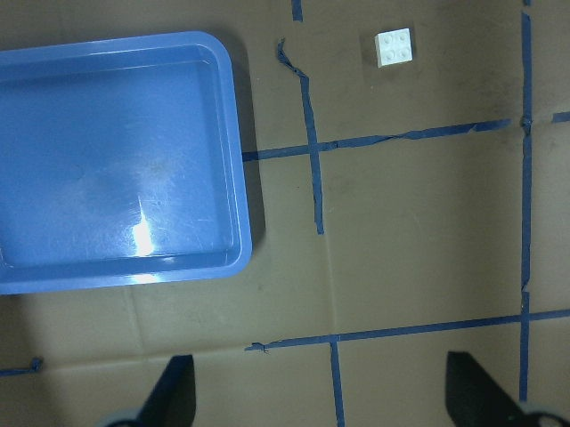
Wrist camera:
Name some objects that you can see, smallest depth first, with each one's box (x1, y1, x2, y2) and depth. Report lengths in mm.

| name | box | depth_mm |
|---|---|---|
| white toy brick | [375, 28, 412, 68] | 422 |
| blue plastic tray | [0, 32, 251, 294] | 474 |

